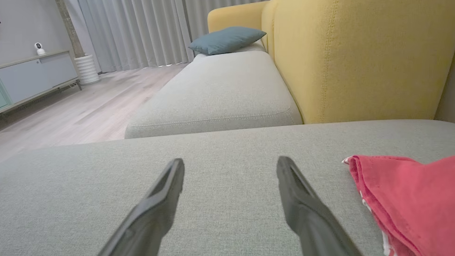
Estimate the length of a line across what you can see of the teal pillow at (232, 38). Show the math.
Real size ≈ 52.4 cm
Edge pixels: (194, 51), (259, 30)
Apparent size = √((259 − 194)² + (51 − 30)²) = 68 px
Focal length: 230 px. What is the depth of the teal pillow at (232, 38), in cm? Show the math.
Distance = focal length × real size / apparent size = 230 × 52.4 / 68 = 177.2 cm
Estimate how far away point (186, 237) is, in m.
0.26
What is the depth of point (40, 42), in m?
2.74
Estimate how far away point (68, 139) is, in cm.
155.8
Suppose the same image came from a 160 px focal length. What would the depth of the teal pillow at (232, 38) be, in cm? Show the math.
Distance = focal length × real size / apparent size = 160 × 52.4 / 68 = 123.3 cm
